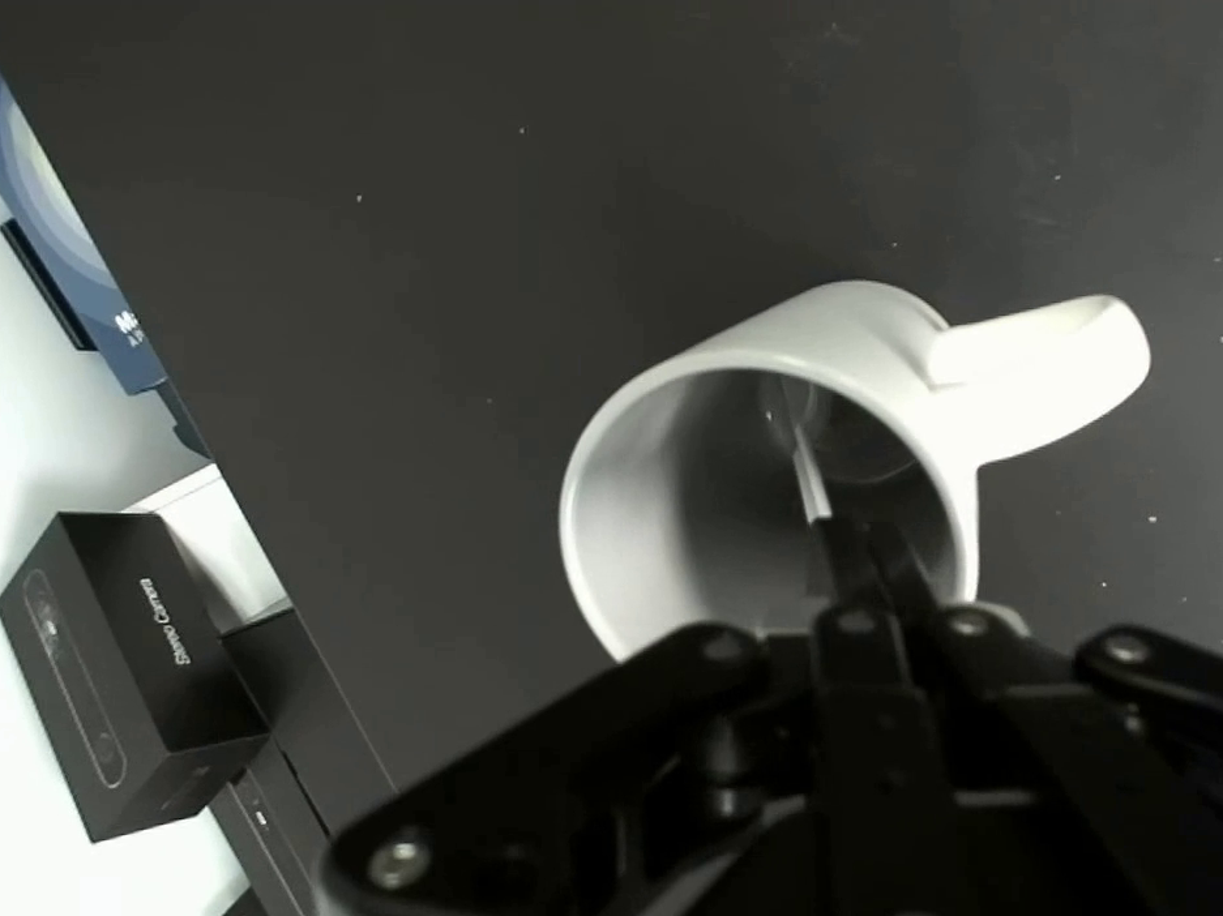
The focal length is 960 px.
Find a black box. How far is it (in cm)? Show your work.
Pixel: (137, 689)
Endpoints: (67, 513), (190, 815)
Size in pixels = √((190 - 67)² + (815 - 513)²) = 326 px
True size ≈ 22.8 cm
Depth = focal length × true size / size in pixels = 960 × 22.8 / 326 = 67.1 cm
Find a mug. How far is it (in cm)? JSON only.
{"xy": [681, 523], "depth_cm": 25.0}
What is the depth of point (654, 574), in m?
0.230
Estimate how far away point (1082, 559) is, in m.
0.300
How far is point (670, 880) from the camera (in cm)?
11.3
